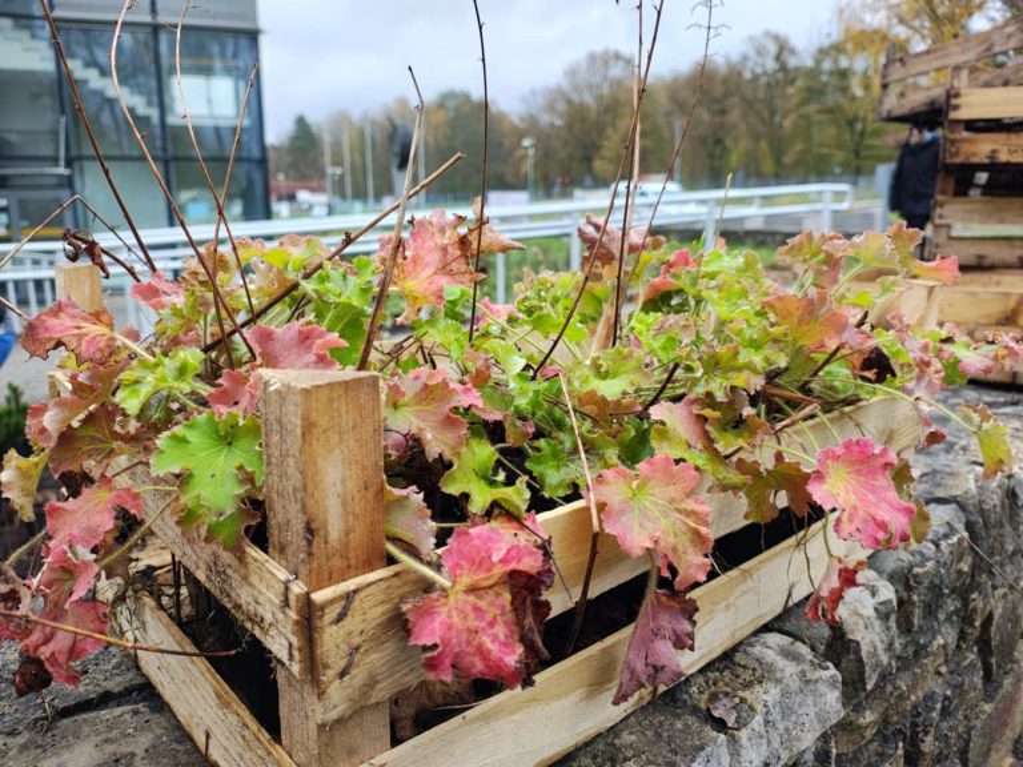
Query: how wide would u say the wooden post at (324, 527) is
Use m.
Result: 0.061 metres
Query: What is the longest dimension of the wooden post at (324, 527)? Use m.
Result: 0.211 metres
Query: Need depth of the wooden crate at (365, 625) from the camera. Use m.
Result: 0.632 metres
Query: Would you mind estimating how wide the wooden plank at (374, 597) is? Use m.
Result: 0.055 metres
Query: Can I get the width of the dried stem at (397, 232)? Use m.
Result: 0.003 metres
